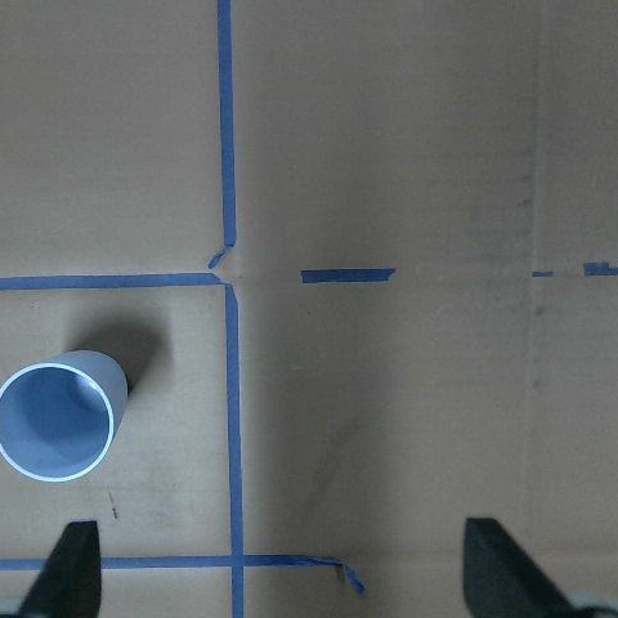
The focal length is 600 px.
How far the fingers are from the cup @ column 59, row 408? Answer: About 0.348 m from the cup @ column 59, row 408.
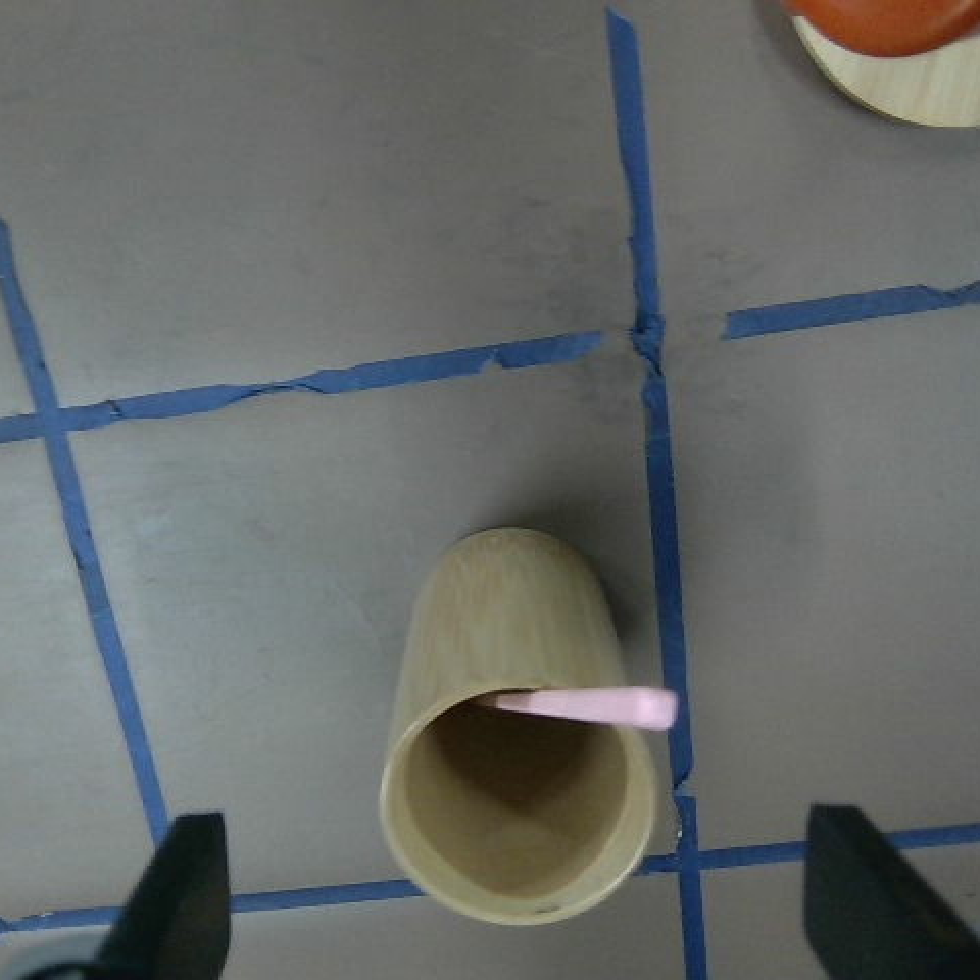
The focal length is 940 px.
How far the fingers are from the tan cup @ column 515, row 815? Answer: About 0.178 m from the tan cup @ column 515, row 815.
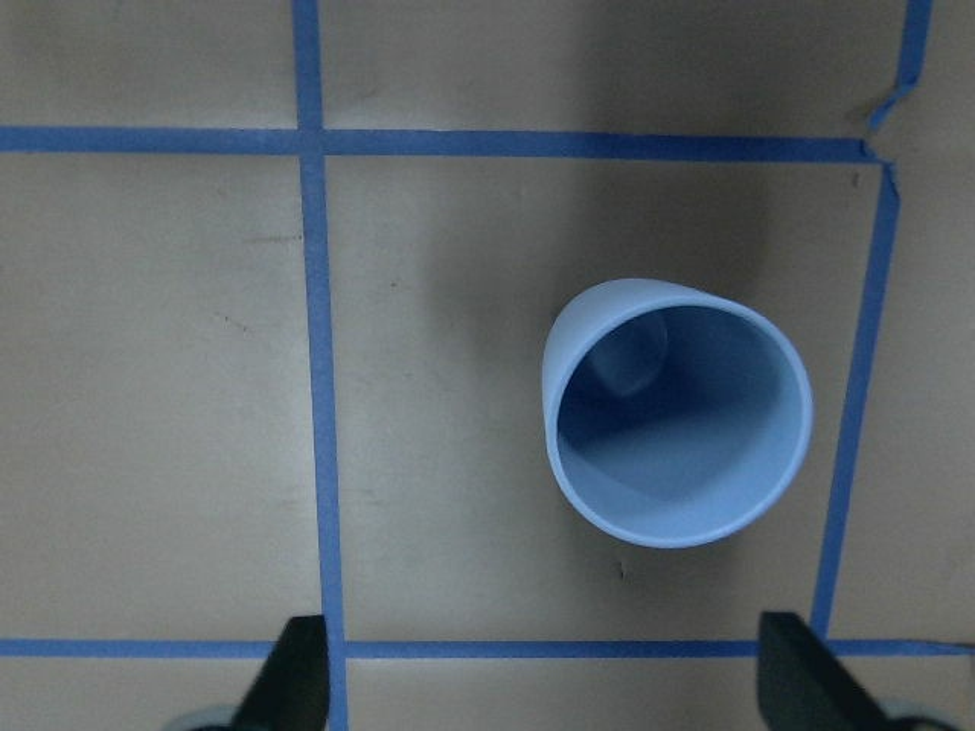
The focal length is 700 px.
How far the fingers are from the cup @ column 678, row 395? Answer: About 0.156 m from the cup @ column 678, row 395.
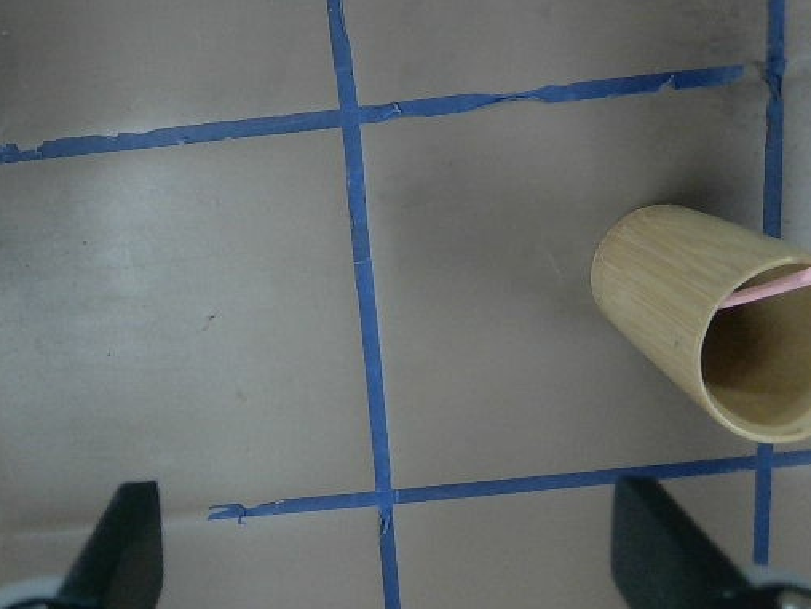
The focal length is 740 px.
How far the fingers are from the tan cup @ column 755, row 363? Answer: About 0.292 m from the tan cup @ column 755, row 363.
